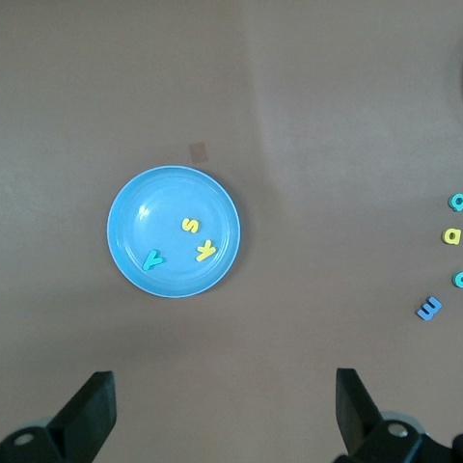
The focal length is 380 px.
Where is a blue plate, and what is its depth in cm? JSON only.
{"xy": [156, 240], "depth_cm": 57.6}
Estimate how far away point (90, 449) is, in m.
0.127
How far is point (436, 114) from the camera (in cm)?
57.4
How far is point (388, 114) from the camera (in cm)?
57.3
